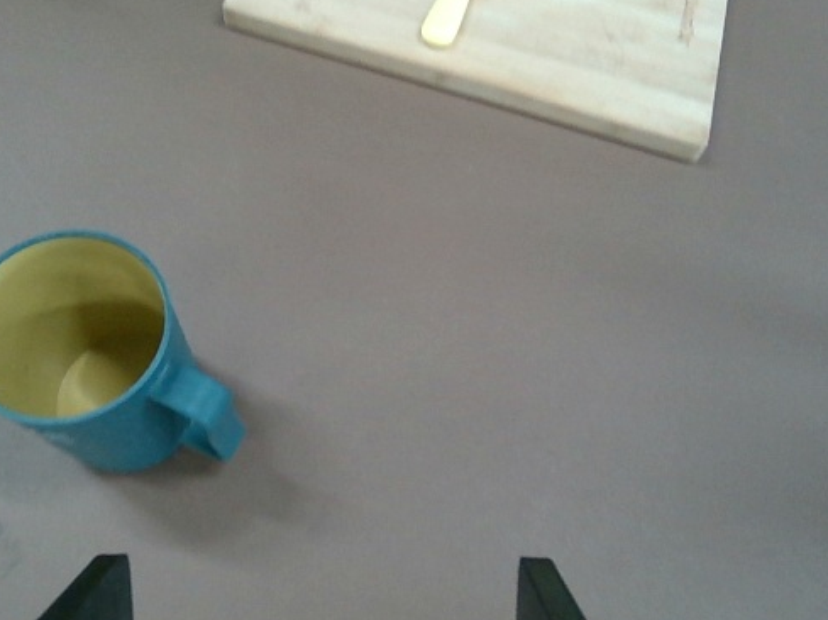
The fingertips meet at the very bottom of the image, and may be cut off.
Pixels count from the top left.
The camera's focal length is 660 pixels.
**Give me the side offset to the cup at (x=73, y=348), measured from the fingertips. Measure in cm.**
Best guess: 13.9 cm left.

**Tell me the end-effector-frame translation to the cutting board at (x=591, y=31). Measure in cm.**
Move 16.3 cm right, 25.2 cm up and 30.3 cm forward.

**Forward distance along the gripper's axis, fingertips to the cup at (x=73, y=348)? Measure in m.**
Around 0.174 m forward.

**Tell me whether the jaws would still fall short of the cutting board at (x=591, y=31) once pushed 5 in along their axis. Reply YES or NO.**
YES

